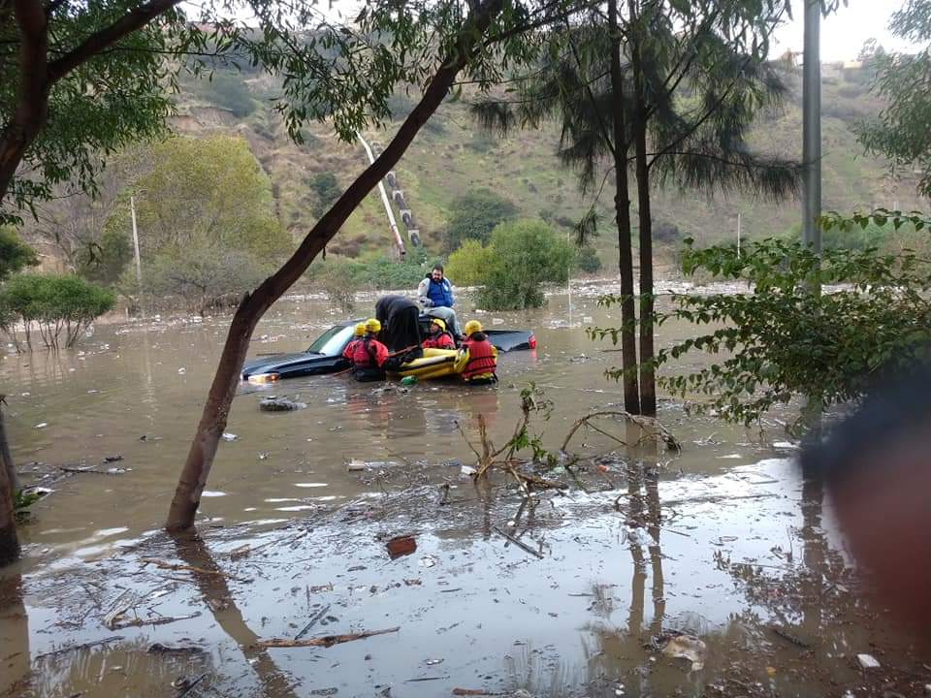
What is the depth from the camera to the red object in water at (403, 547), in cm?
538.7
